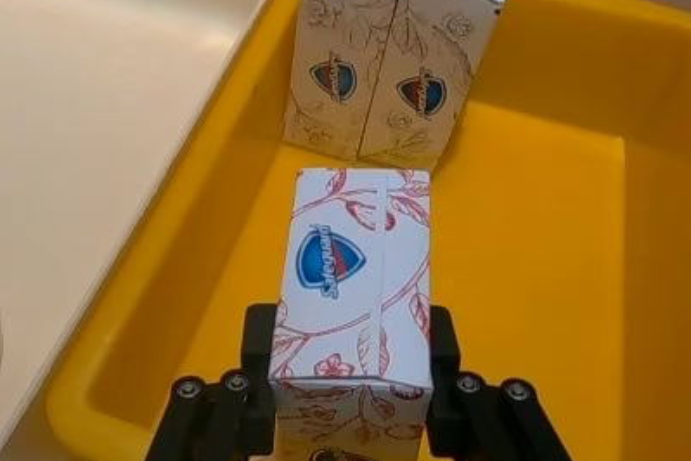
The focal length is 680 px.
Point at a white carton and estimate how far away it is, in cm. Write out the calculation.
Location: (354, 292)
Opposite edges: (275, 321), (428, 320)
Size in pixels = √((428 − 275)² + (321 − 320)²) = 153 px
True size ≈ 3.4 cm
Depth = focal length × true size ÷ size in pixels = 680 × 3.4 ÷ 153 = 15.1 cm
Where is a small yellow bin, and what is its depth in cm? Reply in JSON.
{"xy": [617, 298], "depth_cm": 27.7}
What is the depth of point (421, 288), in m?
0.154
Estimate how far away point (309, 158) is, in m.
0.312
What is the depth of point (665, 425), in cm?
21.1
